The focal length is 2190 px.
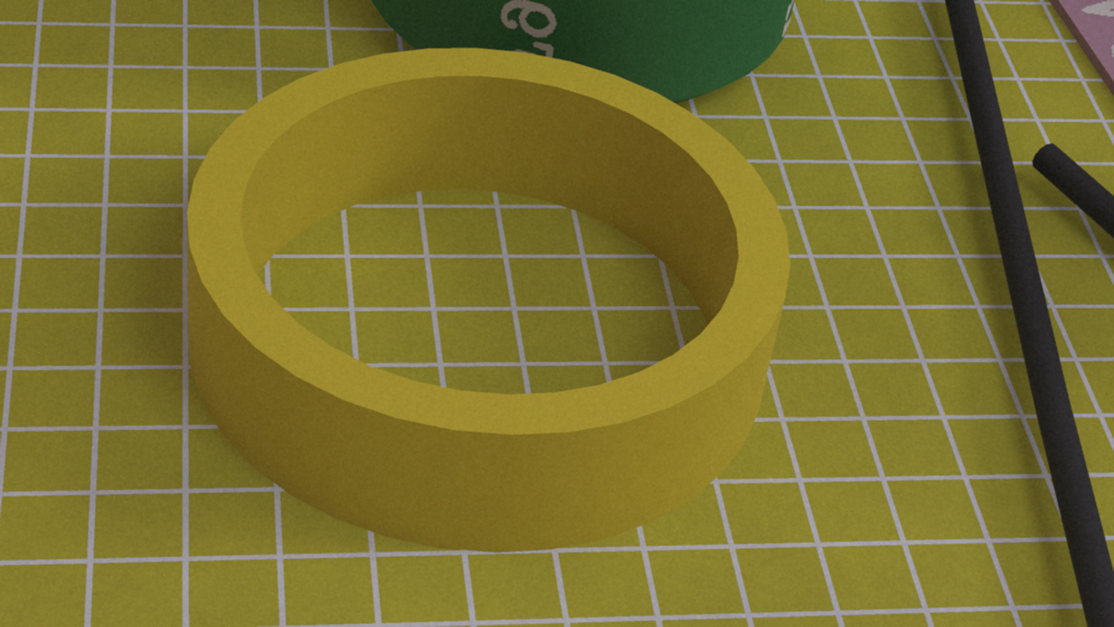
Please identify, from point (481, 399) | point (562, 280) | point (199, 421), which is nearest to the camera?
point (481, 399)

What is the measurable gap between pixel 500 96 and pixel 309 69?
0.165 ft

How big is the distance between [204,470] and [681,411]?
71 mm

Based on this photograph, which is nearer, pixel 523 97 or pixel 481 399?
pixel 481 399

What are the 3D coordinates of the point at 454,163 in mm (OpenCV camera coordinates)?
(-17, -26, 373)

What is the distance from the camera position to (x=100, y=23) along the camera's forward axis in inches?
15.86

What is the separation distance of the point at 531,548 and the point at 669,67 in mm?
108

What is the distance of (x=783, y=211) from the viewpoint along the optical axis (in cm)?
38.3

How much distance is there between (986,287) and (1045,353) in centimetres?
2.6

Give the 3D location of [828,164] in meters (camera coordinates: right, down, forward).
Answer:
(0.049, -0.027, 0.394)

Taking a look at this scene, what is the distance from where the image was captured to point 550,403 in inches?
12.01

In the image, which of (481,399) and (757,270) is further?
(757,270)

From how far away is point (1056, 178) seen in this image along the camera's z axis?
38.9cm

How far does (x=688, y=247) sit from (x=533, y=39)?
0.050 meters

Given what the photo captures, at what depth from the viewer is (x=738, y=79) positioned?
40.1 cm

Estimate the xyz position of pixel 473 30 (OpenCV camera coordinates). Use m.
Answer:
(-0.015, -0.050, 0.385)

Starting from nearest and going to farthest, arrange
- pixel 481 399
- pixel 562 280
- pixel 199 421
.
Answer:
1. pixel 481 399
2. pixel 199 421
3. pixel 562 280

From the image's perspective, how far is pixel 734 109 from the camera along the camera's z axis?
1.325 feet

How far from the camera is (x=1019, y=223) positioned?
374 millimetres

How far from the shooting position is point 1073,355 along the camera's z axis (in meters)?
0.362

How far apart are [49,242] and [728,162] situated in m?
0.111

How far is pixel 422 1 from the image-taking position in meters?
0.390
